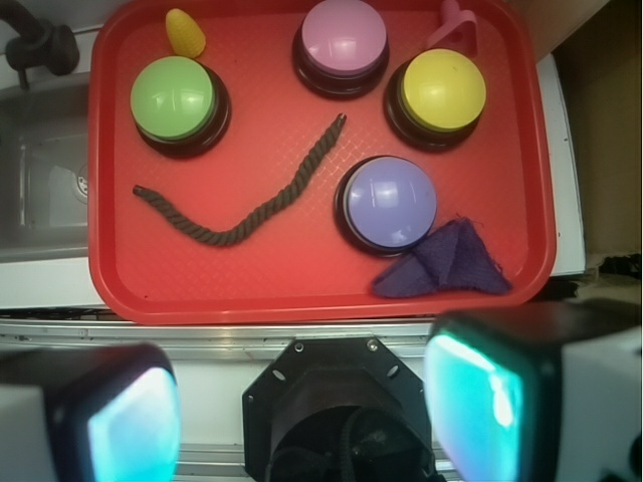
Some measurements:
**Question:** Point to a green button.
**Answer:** (174,94)

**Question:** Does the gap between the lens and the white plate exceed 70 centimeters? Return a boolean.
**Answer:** No white plate visible.

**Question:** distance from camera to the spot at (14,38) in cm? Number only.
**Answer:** 26.6

